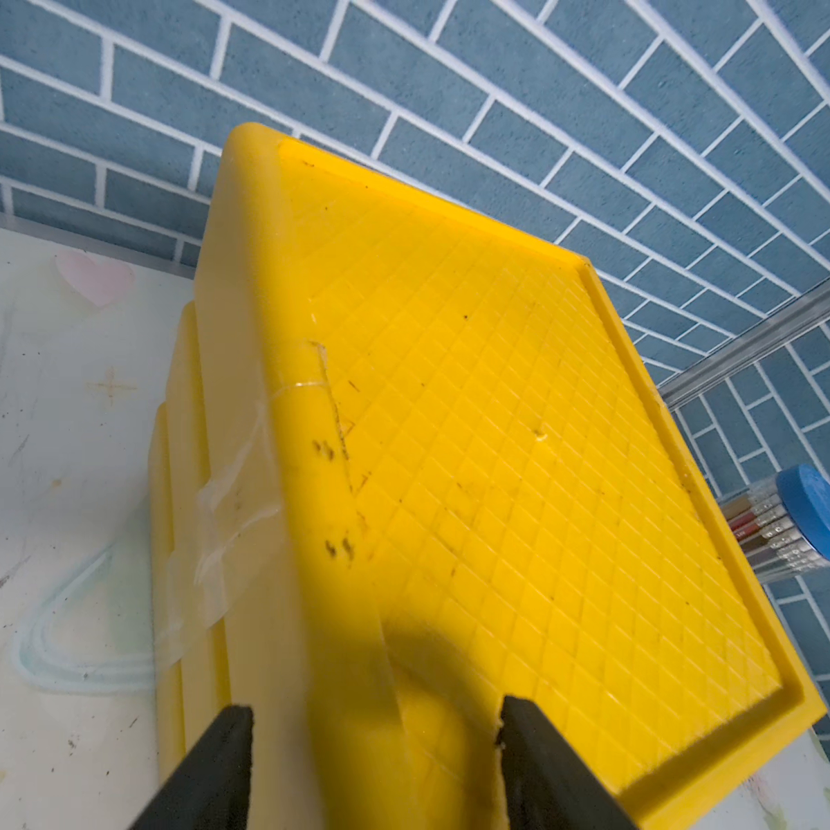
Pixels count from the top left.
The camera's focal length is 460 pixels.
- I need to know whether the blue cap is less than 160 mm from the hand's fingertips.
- No.
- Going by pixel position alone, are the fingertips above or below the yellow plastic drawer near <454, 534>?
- Below.
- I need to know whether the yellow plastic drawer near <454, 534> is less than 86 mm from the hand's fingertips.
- Yes.
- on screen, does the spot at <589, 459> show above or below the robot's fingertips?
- Above.
